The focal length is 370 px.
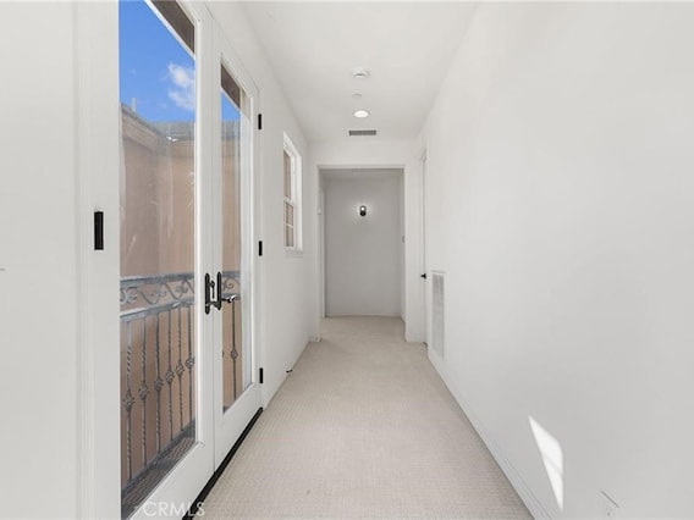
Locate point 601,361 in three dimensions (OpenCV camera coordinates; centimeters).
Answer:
(74, 30, 107)

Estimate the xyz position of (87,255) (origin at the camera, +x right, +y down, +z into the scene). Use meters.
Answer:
(-0.67, -0.01, 0.96)

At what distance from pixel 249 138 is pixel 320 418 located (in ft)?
6.27

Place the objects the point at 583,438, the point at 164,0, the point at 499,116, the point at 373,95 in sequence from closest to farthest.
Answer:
1. the point at 583,438
2. the point at 164,0
3. the point at 499,116
4. the point at 373,95

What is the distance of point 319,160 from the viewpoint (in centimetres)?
473

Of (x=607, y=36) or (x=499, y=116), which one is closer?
(x=607, y=36)

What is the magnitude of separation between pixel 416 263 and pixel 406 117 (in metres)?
1.75

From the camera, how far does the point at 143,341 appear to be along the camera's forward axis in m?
1.38

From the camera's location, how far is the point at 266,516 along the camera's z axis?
152 centimetres

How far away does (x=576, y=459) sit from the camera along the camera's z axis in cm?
120

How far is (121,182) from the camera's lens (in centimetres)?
119

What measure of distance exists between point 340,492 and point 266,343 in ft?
4.04

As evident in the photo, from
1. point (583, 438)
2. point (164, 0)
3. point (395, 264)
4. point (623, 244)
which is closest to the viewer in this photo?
point (623, 244)

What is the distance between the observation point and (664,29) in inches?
33.5

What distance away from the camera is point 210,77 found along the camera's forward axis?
1.80m

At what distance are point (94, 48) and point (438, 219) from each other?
2.84 metres

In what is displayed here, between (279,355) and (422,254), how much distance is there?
7.74 feet

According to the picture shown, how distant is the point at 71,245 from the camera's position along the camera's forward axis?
0.92 m

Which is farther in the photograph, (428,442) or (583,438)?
(428,442)

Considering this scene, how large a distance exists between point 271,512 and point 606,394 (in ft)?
4.41

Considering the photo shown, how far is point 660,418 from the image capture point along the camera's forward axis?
0.87 meters

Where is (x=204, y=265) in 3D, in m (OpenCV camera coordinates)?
(-0.66, 0.03, 1.72)

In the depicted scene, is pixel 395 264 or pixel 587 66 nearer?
pixel 587 66
